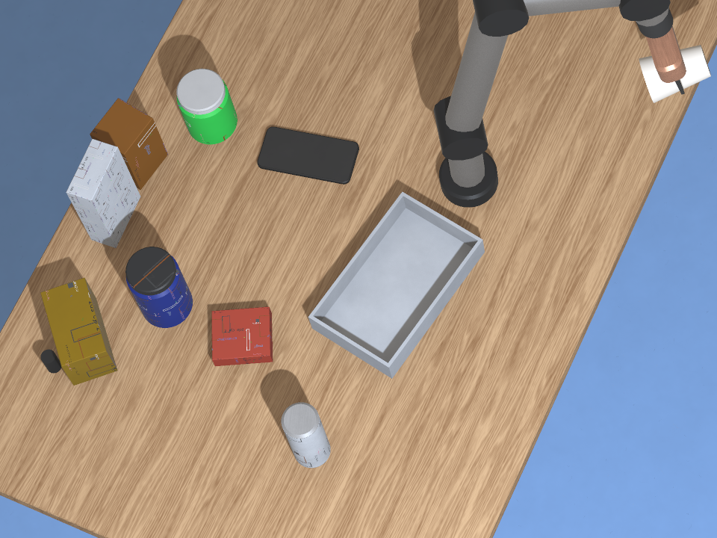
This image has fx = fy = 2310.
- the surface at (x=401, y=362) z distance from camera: 3.32 m.
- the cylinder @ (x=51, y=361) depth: 3.35 m.
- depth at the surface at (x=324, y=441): 3.23 m.
